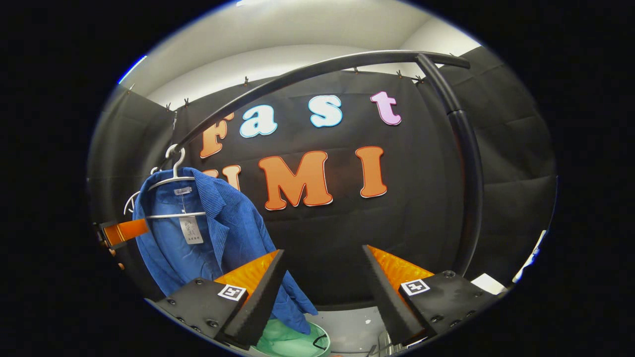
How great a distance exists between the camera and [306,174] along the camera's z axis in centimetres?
82.6

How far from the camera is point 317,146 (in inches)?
33.02

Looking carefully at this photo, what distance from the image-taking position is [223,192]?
31.2 centimetres

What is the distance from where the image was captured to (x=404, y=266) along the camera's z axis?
92 millimetres

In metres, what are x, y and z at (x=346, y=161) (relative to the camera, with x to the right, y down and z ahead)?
(0.149, -0.125, 0.835)

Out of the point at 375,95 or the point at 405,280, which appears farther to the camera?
the point at 375,95

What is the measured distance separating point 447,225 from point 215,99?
75.43 inches

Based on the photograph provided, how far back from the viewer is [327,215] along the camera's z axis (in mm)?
827

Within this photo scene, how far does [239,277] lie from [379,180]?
84.3 cm

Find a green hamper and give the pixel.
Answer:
(293, 342)

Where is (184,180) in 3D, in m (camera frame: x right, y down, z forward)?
(-0.328, -0.005, 0.289)

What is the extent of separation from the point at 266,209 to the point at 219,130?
63.0cm

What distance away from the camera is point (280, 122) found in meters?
0.846

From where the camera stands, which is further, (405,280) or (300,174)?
(300,174)

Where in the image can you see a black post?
[469, 163]

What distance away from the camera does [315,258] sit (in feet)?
2.757

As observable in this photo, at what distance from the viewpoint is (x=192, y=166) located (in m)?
0.760

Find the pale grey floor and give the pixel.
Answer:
(347, 325)

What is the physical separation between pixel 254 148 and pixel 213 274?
0.728 meters

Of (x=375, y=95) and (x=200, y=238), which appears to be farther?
(x=375, y=95)
